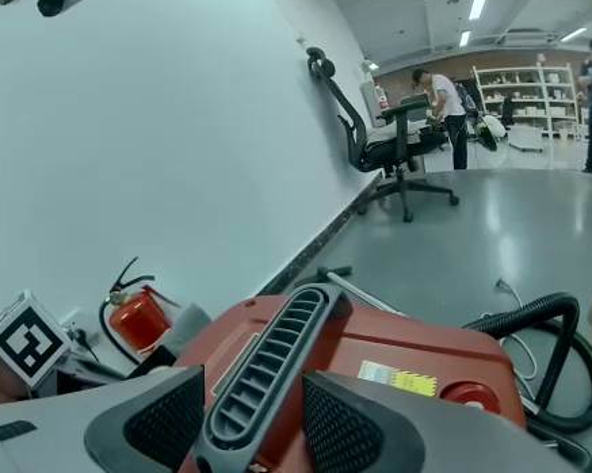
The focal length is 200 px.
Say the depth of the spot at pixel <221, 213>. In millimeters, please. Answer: 705
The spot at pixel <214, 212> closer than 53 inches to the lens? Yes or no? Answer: Yes
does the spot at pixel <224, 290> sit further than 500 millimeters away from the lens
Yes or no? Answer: Yes
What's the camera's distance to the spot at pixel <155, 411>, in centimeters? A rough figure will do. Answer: 5
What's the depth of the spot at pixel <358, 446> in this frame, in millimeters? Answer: 53
